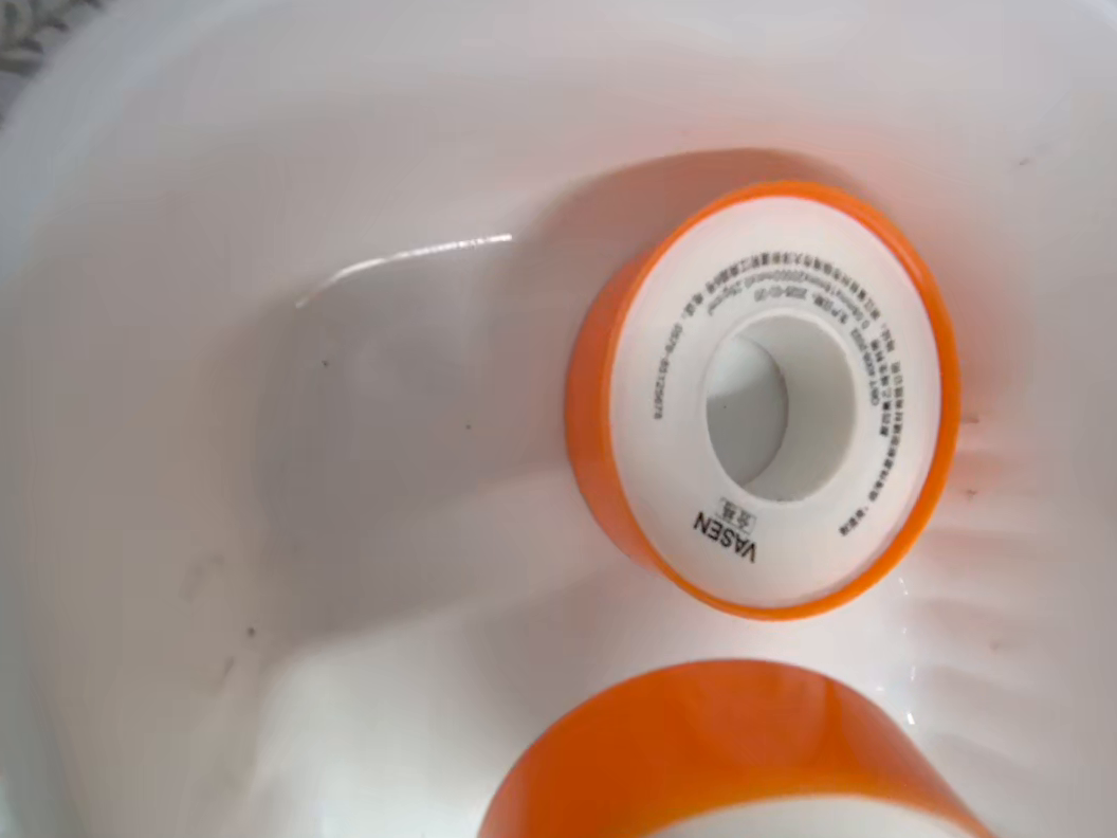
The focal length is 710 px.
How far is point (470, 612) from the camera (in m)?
0.134
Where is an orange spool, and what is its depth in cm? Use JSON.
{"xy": [662, 496], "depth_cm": 11.9}
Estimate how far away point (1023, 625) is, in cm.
13.8
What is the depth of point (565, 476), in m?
0.137
